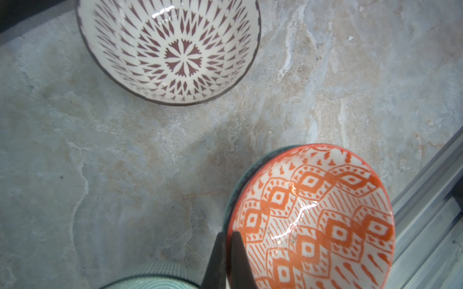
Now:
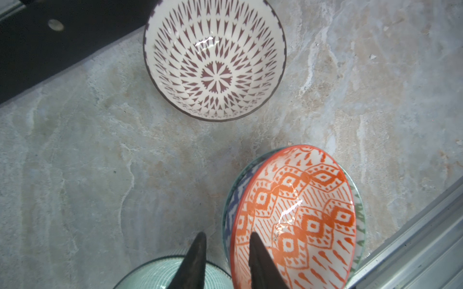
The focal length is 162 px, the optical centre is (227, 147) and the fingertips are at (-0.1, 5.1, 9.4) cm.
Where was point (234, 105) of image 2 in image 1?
[205, 90]
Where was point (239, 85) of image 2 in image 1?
[210, 66]
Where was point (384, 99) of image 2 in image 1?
[362, 82]
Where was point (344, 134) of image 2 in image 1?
[326, 119]
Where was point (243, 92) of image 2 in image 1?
[215, 75]
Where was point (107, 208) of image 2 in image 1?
[54, 223]
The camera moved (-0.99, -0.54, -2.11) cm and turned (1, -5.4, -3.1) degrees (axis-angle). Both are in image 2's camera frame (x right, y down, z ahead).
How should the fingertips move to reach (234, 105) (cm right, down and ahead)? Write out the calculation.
Same point in image 1: (205, 90)
Lens distortion: small
With the camera's turn undone = (205, 90) rotated by (-1, 5.4, 3.1) degrees = (223, 93)
Shift in y = 93 − 105 = -12 px
Pixels from centre = 93 − 147 = -54 px
Depth = (focal length × move down − pixels from centre × move ahead) ÷ shift = (162 × (-0.54) − (-54) × (-2.11)) ÷ (-12) = (-87.48 − 113.94) ÷ (-12) = -201.42 ÷ (-12) = 16.8 cm
Right of the camera ≈ 0.6 cm
Down from the camera ≈ -4.1 cm
Offset = (right, down, depth) − fingertips = (0.6, -4.1, 16.8) − (-0.1, 5.1, 9.4) = (0.7, -9.2, 7.4) cm
If I closed now, would that point be between the fingertips? no
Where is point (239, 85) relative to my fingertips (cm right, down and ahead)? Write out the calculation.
Same point in image 1: (210, 66)
Lens distortion: small, but non-square pixels can throw off triangulation
Estimated depth ≈ 17.4 cm
Right of the camera ≈ 1.2 cm
Down from the camera ≈ -6.3 cm
Offset = (right, down, depth) − fingertips = (1.2, -6.3, 17.4) − (-0.1, 5.1, 9.4) = (1.3, -11.4, 8.0) cm
If I closed now, would that point be between the fingertips? no
